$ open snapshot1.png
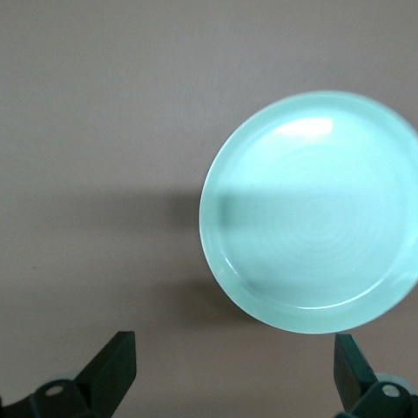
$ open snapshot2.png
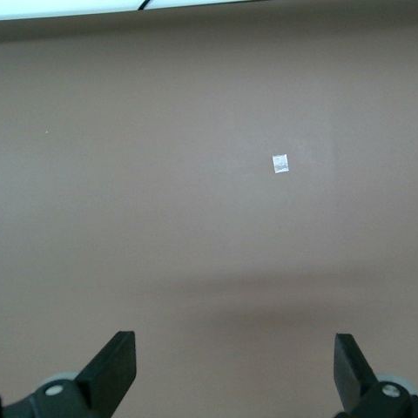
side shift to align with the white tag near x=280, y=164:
4.9 centimetres to the right
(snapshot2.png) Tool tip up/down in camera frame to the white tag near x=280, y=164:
Up
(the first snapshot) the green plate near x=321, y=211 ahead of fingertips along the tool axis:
11.6 centimetres
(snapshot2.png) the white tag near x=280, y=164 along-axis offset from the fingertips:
42.8 centimetres
